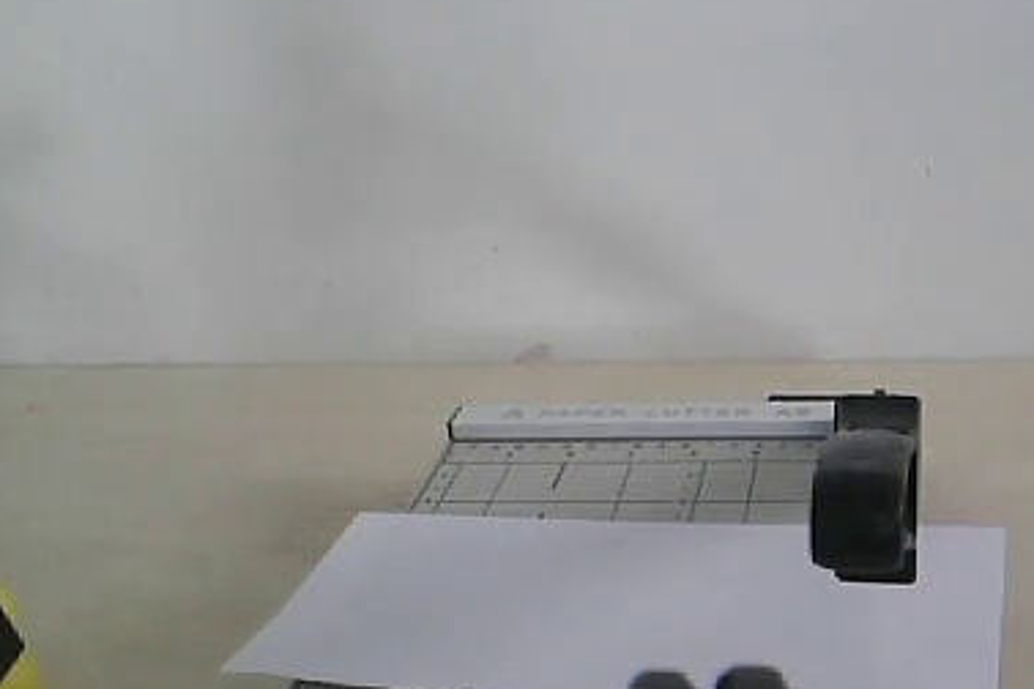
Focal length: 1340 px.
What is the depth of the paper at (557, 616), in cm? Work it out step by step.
Actual size ≈ 24.2 cm
Edges: (281, 610), (1003, 628)
Size in pixels = √((1003 − 281)² + (628 − 610)²) = 722 px
Depth = focal length × actual size / size in pixels = 1340 × 24.2 / 722 = 44.9 cm
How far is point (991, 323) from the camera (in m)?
0.69
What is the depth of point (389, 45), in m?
0.67
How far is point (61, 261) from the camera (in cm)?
75.6
